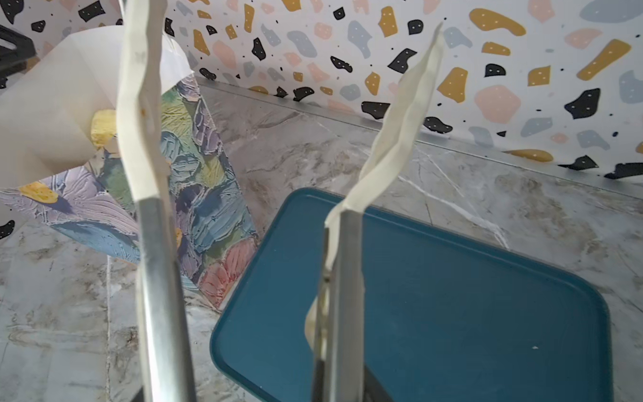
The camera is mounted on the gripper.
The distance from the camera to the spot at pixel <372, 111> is sixty-two centimetres.
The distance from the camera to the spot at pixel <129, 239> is twenty-eight centimetres.
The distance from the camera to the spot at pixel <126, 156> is seven centimetres.
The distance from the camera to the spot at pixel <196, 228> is thirty-three centimetres.
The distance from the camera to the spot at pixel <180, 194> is thirty centimetres.
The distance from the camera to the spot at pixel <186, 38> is sixty-six centimetres.
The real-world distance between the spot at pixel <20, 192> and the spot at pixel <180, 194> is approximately thirteen centimetres.
